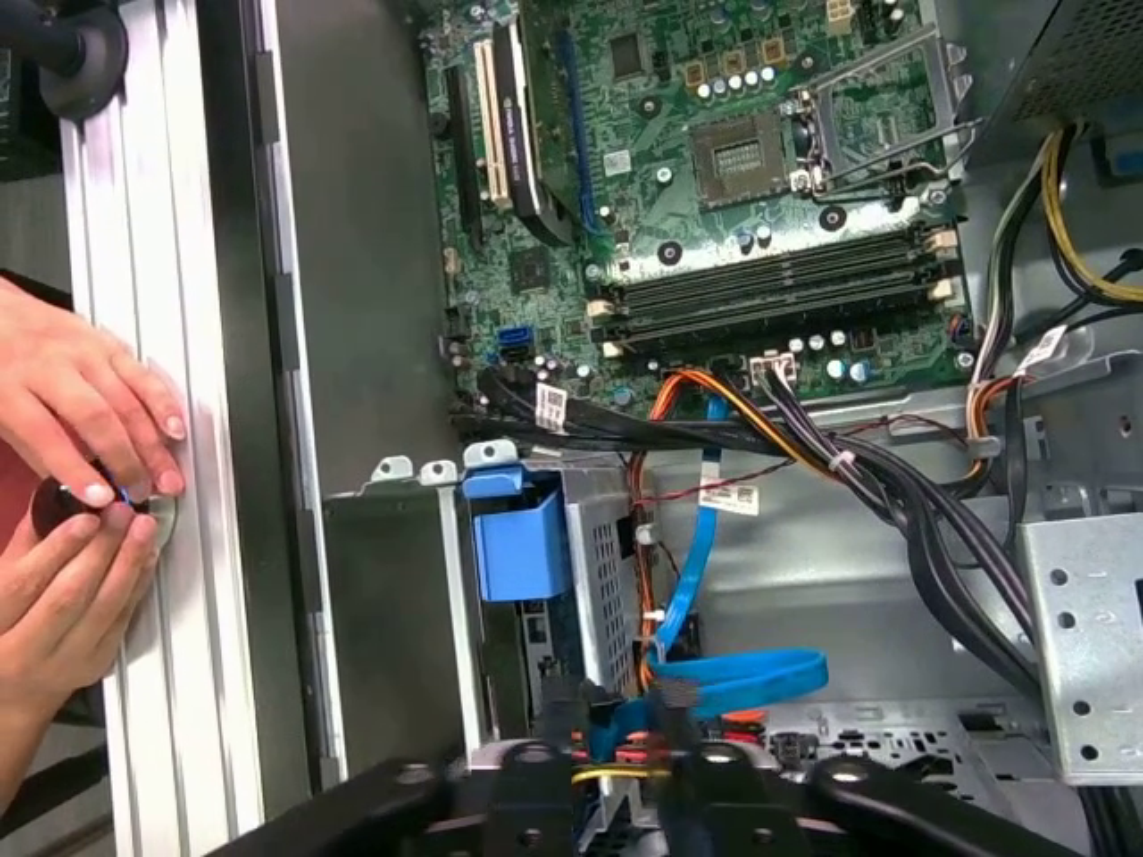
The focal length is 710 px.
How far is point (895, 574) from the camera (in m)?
0.323
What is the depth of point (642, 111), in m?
0.350
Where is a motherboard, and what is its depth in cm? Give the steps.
Position in the image: (684, 183)
Opposite edges: (439, 212), (955, 191)
Apparent size = √((955 − 439)² + (212 − 191)²) = 516 px
True size ≈ 25.0 cm
Depth = focal length × true size / apparent size = 710 × 25.0 / 516 = 34.4 cm
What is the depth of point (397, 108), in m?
0.346
